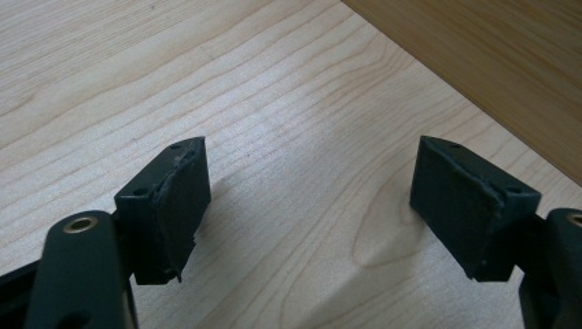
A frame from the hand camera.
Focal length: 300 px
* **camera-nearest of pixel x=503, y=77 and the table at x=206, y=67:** Pixel x=503, y=77
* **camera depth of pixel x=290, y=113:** 11.8 centimeters
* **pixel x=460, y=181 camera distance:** 7.2 centimeters
